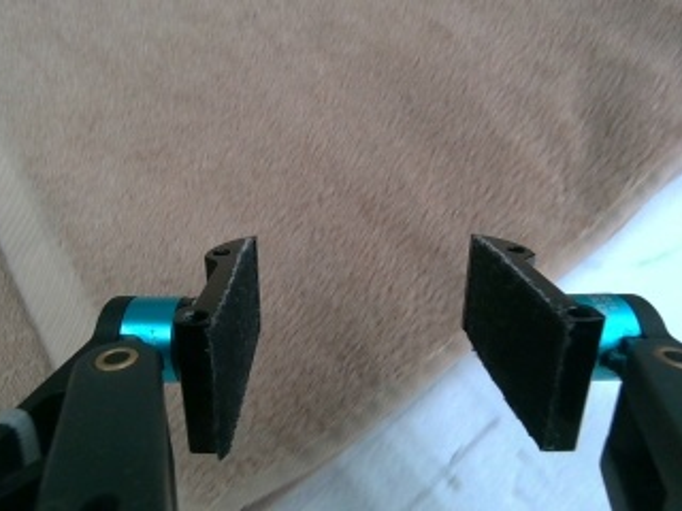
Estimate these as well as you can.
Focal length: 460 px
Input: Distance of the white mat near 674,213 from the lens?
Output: 7.0 in
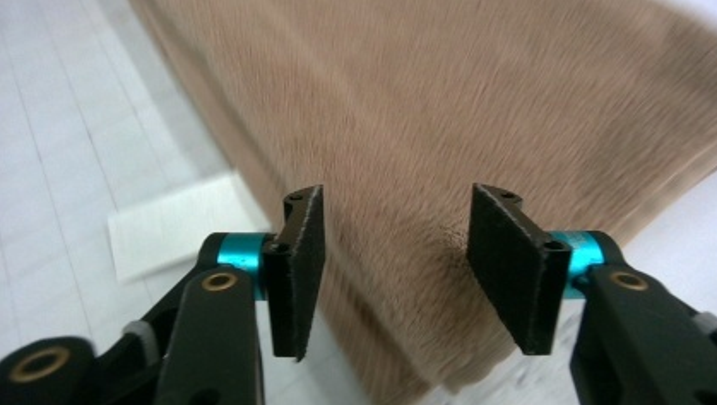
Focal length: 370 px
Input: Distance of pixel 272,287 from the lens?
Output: 2.9 in
